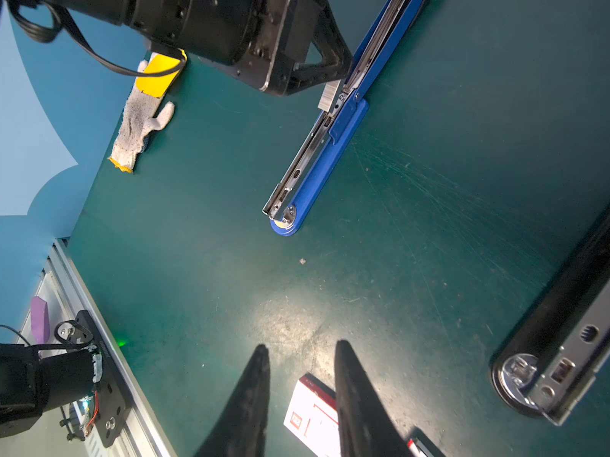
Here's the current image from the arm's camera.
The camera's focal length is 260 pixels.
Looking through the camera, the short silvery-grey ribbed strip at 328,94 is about 220 mm away.
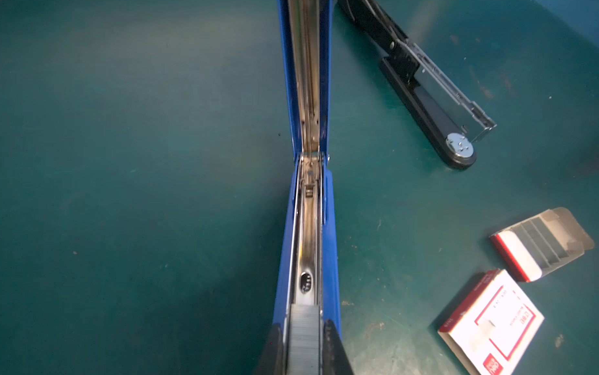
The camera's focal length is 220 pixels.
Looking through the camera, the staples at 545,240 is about 183 mm away.
